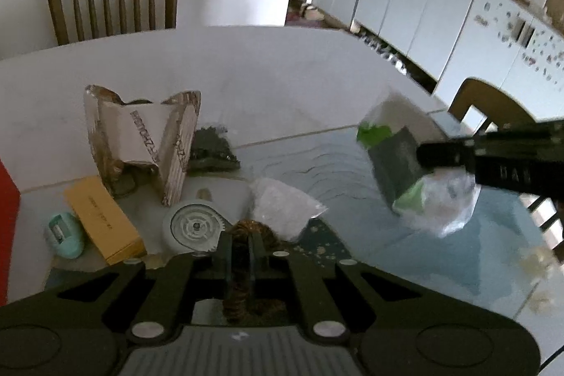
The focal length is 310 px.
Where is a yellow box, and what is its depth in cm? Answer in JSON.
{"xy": [102, 216], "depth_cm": 19.6}
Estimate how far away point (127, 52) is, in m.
0.409
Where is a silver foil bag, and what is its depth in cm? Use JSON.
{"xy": [143, 138], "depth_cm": 22.5}
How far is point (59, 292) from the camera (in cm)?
7.1
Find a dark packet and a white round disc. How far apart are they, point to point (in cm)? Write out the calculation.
Dark packet: pixel (211, 150), depth: about 26.7 cm
White round disc: pixel (193, 226), depth: about 21.9 cm
Gap in the image plane: about 5.8 cm
Depth gap = 26.7 - 21.9 = 4.8 cm
Straight-line distance = sqrt(gap in the image plane^2 + depth gap^2) = sqrt(5.8^2 + 4.8^2) = 7.5 cm
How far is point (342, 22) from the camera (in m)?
2.460
